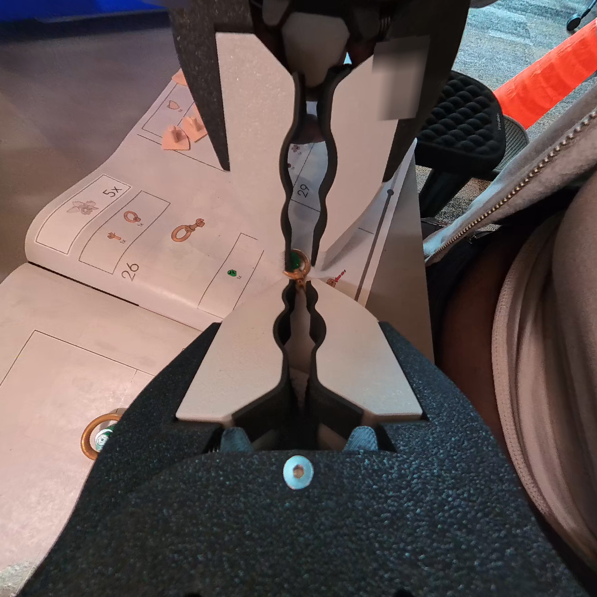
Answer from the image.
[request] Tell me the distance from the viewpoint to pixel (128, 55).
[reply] It's roughly 17.5 centimeters from the lens.
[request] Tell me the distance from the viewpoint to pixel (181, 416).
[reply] It's roughly 6.4 centimeters from the lens.
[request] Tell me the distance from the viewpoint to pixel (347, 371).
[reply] It's roughly 7.5 centimeters from the lens.
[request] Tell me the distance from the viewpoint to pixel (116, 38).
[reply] It's roughly 17.7 centimeters from the lens.
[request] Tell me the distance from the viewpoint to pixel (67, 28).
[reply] It's roughly 17.2 centimeters from the lens.
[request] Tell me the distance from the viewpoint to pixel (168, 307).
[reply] It's roughly 13.4 centimeters from the lens.
